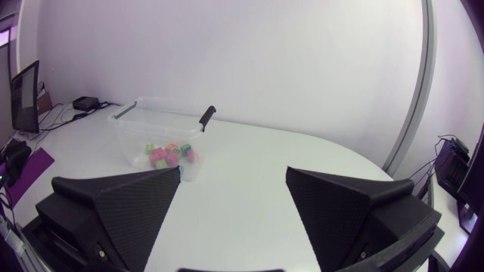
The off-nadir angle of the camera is 59 deg.
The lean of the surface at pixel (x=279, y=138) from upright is 90 deg.
